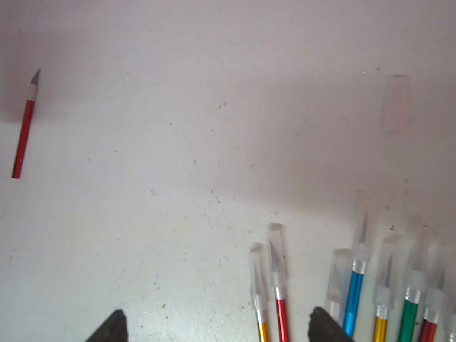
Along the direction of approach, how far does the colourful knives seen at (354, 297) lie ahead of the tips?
67 millimeters
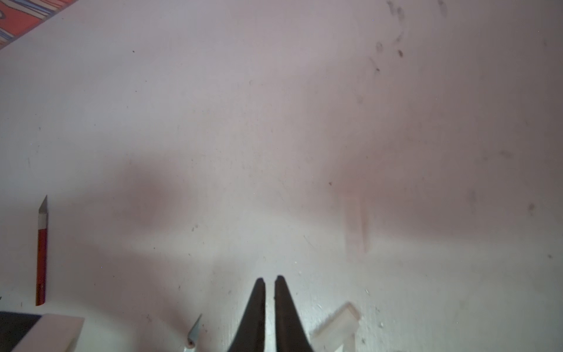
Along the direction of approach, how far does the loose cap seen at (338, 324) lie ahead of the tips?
20 millimeters
